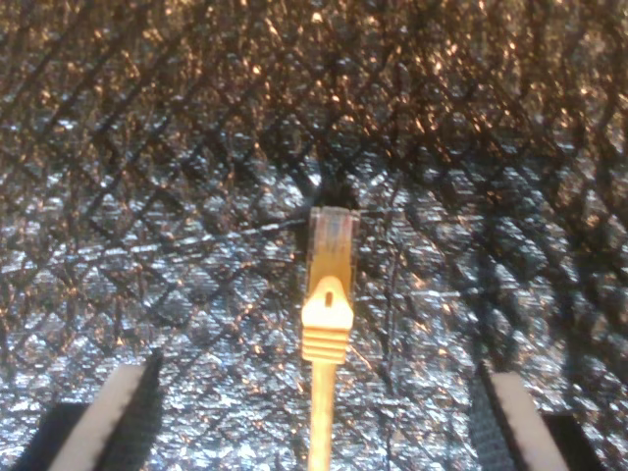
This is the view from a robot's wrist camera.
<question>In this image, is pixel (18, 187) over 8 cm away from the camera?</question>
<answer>Yes</answer>
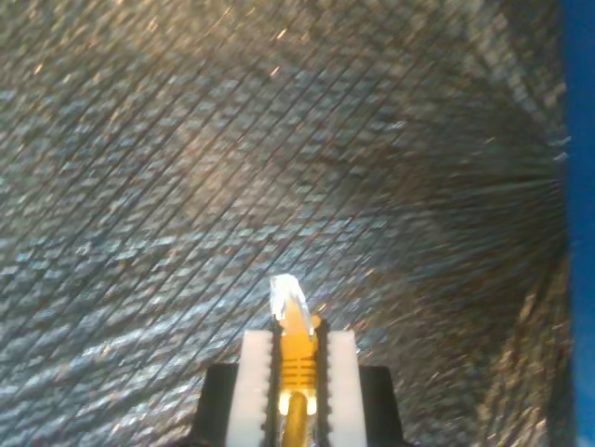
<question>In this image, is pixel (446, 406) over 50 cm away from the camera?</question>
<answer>No</answer>
